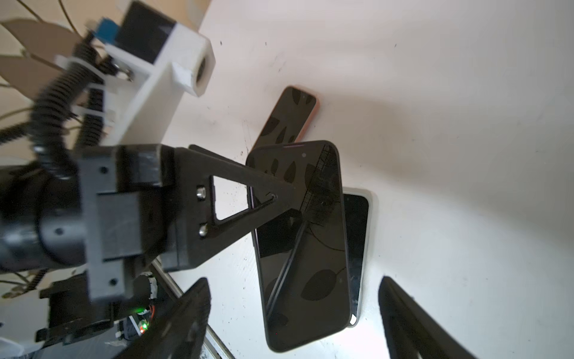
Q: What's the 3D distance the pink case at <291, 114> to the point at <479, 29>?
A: approx. 25.6 cm
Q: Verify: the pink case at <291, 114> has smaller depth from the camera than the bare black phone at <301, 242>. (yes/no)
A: no
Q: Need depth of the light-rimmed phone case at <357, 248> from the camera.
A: approx. 24.9 cm
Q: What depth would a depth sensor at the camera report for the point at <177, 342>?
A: approx. 7.5 cm
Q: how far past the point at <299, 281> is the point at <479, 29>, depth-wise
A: approx. 8.7 cm
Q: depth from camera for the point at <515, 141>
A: approx. 21.1 cm
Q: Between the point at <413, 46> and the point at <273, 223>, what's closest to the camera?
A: the point at <273, 223>
